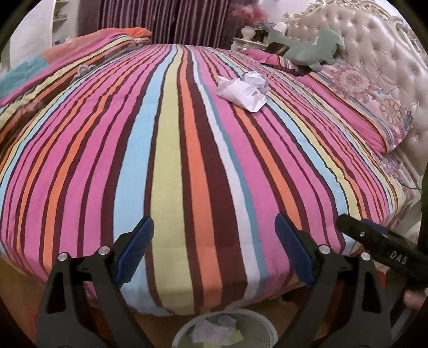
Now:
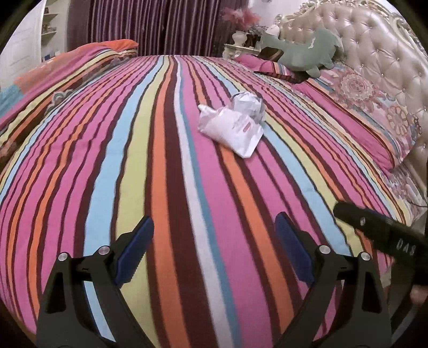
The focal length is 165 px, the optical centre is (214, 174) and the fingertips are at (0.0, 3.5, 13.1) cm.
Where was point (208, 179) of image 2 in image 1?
[229, 127]
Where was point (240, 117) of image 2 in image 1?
[249, 86]
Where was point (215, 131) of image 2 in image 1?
[230, 93]
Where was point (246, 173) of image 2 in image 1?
[254, 121]
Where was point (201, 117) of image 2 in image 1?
[219, 84]
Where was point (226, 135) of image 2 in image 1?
[239, 96]
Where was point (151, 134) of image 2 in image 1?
[179, 94]
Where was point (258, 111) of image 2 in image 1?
[263, 86]
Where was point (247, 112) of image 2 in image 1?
[254, 85]
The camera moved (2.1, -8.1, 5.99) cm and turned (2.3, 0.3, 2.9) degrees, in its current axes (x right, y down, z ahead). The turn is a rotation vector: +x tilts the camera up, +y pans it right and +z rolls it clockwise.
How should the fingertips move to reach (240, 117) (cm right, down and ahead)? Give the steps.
In image 1: (249, 86)
Lens distortion: too large to triangulate
Depth by eye ≈ 24.2 cm
Right of the camera ≈ 4.0 cm
Down from the camera ≈ -8.8 cm
Offset = (right, down, depth) - fingertips = (4.0, -8.8, 24.2) - (0.0, 3.5, 13.1) = (4.0, -12.3, 11.1) cm
Would closing now pinch that exact spot? no
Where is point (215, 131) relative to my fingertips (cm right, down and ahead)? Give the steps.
In image 1: (230, 93)
Lens distortion: too large to triangulate
Depth by eye ≈ 23.4 cm
Right of the camera ≈ 0.3 cm
Down from the camera ≈ -6.3 cm
Offset = (right, down, depth) - fingertips = (0.3, -6.3, 23.4) - (0.0, 3.5, 13.1) = (0.3, -9.8, 10.3) cm
Would closing now pinch that exact spot? no
